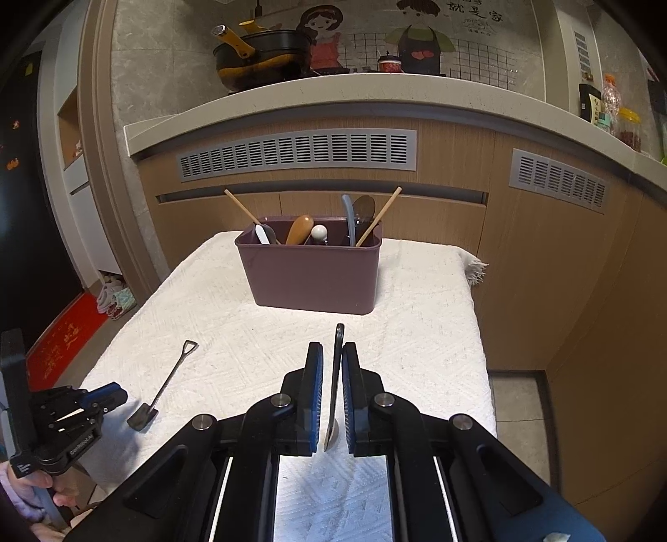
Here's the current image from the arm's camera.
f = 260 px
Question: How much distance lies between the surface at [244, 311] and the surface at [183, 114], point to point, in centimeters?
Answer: 49.2 centimeters

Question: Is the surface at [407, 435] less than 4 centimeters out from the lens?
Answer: no

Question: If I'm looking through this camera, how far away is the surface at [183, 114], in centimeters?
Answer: 42.7 centimeters

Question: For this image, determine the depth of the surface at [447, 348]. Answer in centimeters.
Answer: 28.4 centimeters

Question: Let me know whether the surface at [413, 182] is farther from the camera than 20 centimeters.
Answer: yes

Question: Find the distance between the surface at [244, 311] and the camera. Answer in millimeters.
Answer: 365 millimeters

